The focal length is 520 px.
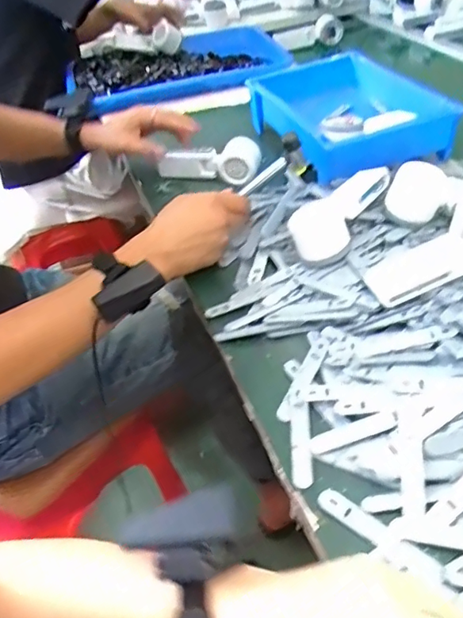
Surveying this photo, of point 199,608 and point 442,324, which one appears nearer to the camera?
point 199,608

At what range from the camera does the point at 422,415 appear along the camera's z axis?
42.3cm

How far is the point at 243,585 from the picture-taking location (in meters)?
0.290

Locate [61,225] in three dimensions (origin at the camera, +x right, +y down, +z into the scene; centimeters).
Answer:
(-44.6, -21.9, 137.4)

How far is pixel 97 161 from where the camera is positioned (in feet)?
4.012

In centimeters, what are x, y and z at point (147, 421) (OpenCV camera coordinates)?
(-13.7, 18.4, 86.7)

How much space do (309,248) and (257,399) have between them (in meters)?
0.204

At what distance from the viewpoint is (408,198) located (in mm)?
609

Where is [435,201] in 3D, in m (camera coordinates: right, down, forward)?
(0.239, -0.126, 0.606)

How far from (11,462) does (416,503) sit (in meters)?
0.540

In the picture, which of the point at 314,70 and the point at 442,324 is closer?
the point at 442,324

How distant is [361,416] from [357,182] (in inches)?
12.32

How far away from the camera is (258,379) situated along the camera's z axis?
500mm

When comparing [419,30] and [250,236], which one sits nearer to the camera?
[250,236]

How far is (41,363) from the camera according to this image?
1.721ft

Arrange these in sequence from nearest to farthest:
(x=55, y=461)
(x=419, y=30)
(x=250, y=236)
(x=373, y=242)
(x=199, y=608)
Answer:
(x=199, y=608)
(x=373, y=242)
(x=250, y=236)
(x=55, y=461)
(x=419, y=30)

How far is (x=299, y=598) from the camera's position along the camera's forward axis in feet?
0.930

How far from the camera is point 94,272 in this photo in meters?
0.545

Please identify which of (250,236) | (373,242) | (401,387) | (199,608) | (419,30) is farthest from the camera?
(419,30)

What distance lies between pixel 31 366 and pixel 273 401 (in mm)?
240

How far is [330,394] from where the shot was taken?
0.463 m

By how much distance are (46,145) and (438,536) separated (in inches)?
32.04

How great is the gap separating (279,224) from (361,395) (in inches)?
10.59
